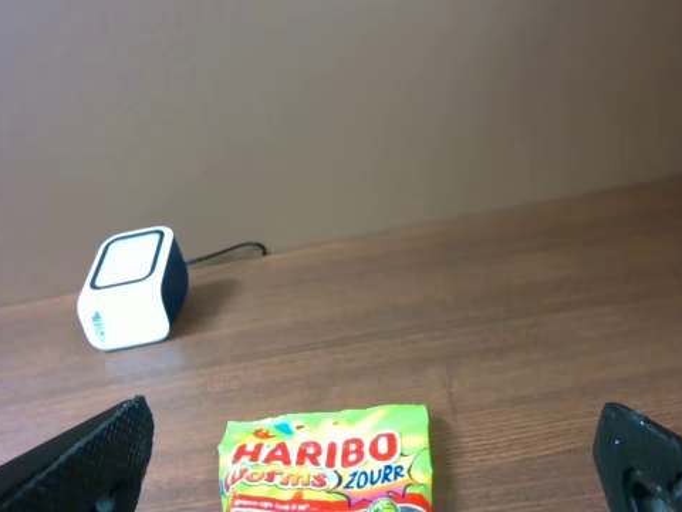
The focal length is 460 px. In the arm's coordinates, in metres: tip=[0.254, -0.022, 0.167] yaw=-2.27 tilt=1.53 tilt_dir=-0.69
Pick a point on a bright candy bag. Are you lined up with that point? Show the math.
Bright candy bag: pixel (318, 461)
Going straight down, the gripper lands: below the image
Offset right in the image ~ -0.062 m
Offset up in the image ~ 0.125 m
Image right, in the arm's axes = (cos(yaw), sin(yaw)) = (cos(-2.27), sin(-2.27)) = (-0.644, -0.765)
Image up, in the arm's axes = (-sin(yaw), cos(yaw)) = (0.765, -0.644)
Move = offset right * image right + offset up * image up = -0.062 * (-0.644, -0.765) + 0.125 * (0.765, -0.644) = (0.136, -0.033) m
Target = tip + move = (0.254, -0.022) + (0.136, -0.033) = (0.390, -0.055) m
Distance to move = sqrt(0.136**2 + (-0.033)**2) = 0.140 m
Lined up (within 0.02 m)? 0.140 >= 0.02, so no
